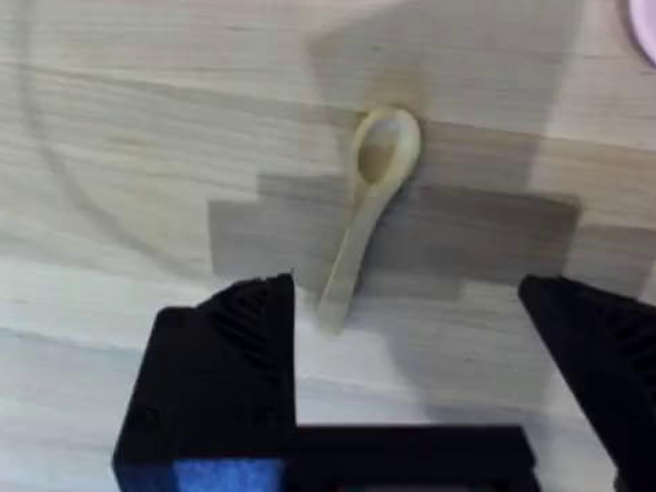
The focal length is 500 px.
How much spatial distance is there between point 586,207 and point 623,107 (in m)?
0.038

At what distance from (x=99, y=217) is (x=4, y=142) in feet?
0.154

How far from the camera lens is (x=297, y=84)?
0.179m

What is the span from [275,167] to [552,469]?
218mm

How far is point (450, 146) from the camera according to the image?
188 mm

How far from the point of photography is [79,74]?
181mm

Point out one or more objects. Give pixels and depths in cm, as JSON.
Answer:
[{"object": "small wooden spoon", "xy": [365, 204], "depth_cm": 19.9}]

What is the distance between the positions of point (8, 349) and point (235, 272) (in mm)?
139

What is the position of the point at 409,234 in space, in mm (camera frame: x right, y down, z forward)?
(33, -5, 207)

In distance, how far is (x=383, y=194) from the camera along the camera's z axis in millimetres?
197

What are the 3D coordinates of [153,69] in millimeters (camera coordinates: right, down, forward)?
(-64, -65, 179)

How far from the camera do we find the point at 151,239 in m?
0.214

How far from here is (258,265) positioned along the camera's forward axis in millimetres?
218

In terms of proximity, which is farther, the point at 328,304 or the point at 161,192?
the point at 328,304

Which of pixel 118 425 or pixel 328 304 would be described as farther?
pixel 118 425

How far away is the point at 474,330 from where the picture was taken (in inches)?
8.99

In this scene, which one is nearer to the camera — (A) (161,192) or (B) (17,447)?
(A) (161,192)

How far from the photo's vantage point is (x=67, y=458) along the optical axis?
295mm
